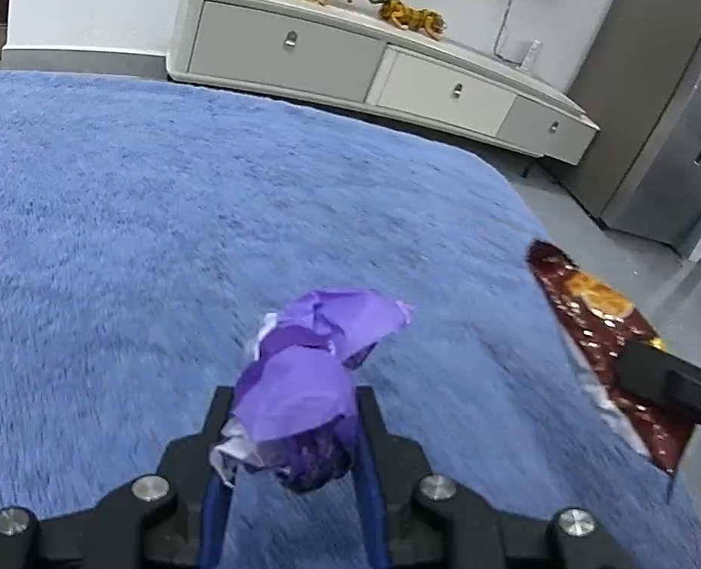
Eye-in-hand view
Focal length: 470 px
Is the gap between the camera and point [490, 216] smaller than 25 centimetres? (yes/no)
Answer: no
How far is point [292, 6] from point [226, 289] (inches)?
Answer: 49.2 inches
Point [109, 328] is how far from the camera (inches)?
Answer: 7.1 inches
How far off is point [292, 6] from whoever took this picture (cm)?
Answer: 117.2 centimetres
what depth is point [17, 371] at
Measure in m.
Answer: 0.148 metres
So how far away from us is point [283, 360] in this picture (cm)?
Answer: 11.0 centimetres
